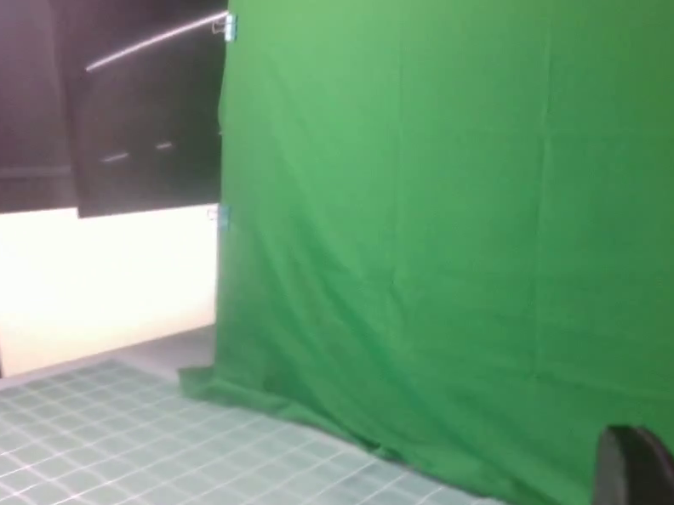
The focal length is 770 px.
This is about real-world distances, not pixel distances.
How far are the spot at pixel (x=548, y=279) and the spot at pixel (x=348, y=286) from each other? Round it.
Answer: It's about 29 cm.
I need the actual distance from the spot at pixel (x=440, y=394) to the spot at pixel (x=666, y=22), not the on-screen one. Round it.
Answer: Best guess: 47 cm.
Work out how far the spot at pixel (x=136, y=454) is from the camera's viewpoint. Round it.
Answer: That's 97 cm.
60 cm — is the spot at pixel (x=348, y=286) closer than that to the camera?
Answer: No.
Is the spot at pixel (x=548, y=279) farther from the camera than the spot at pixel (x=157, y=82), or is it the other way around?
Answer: The spot at pixel (x=157, y=82) is the farther one.
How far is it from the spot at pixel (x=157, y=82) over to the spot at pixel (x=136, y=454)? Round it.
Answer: Estimated: 67 cm.
